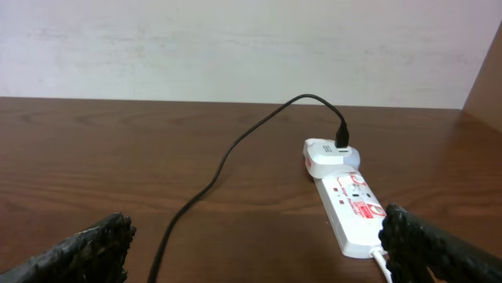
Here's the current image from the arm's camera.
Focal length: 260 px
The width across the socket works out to 6.7 centimetres.
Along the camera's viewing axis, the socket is 29.8 centimetres out.
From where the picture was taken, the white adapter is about 33.9 centimetres away.
